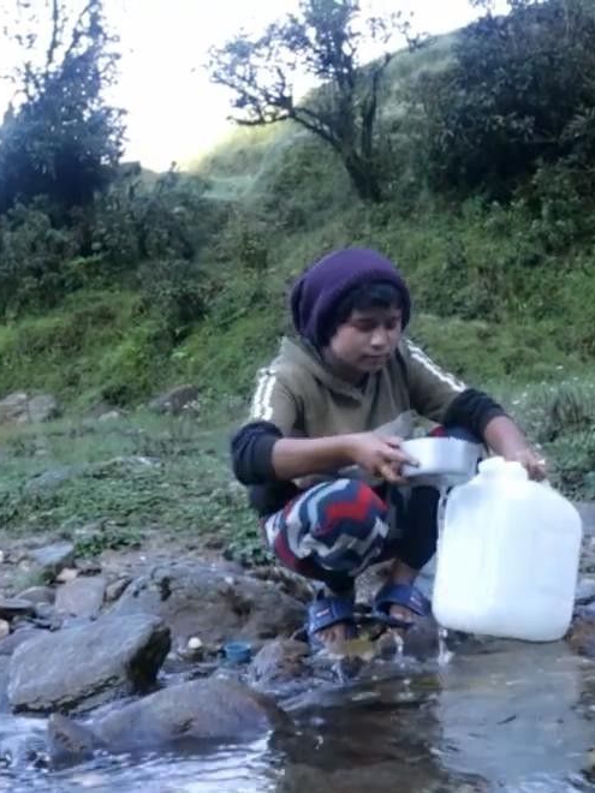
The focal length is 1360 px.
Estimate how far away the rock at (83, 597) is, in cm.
466.0
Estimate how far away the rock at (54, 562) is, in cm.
510.5
